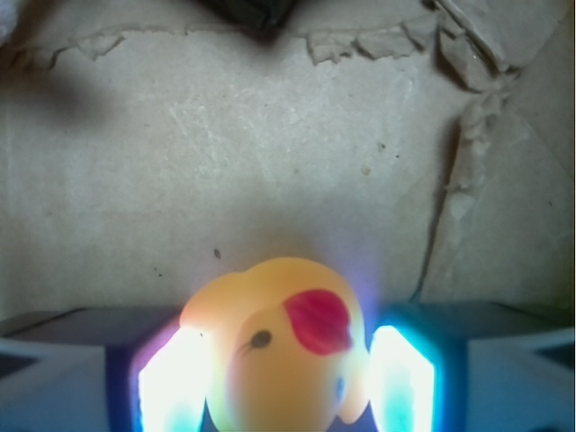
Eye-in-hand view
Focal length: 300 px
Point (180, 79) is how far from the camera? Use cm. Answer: 6.0
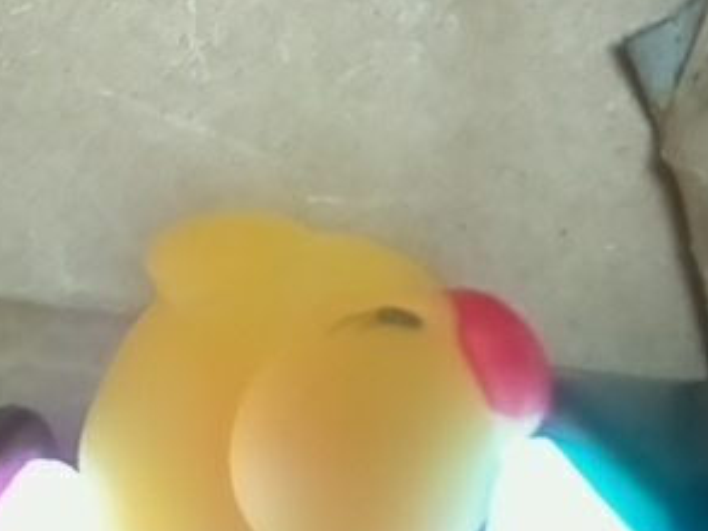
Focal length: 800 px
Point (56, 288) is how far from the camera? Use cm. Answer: 7.4
